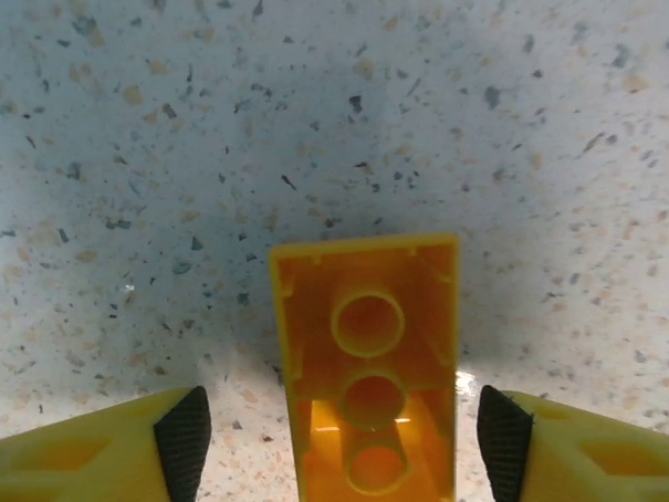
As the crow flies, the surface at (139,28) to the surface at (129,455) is 7.4 centimetres.
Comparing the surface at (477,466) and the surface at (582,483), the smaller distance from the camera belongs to the surface at (582,483).
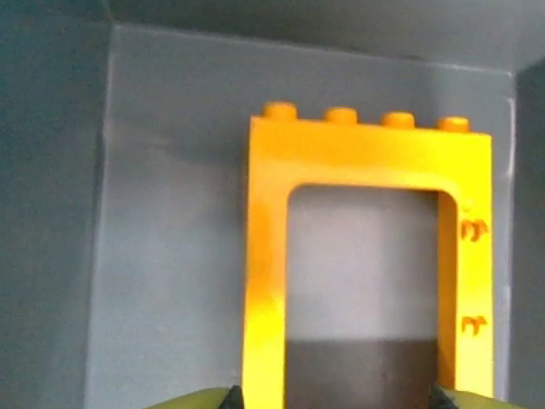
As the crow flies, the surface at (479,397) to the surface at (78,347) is 10.6 centimetres.
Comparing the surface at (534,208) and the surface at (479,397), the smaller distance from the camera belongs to the surface at (479,397).
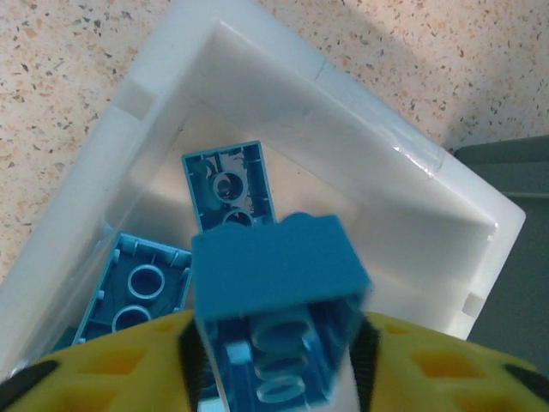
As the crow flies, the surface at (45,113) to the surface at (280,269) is 12.5 centimetres.
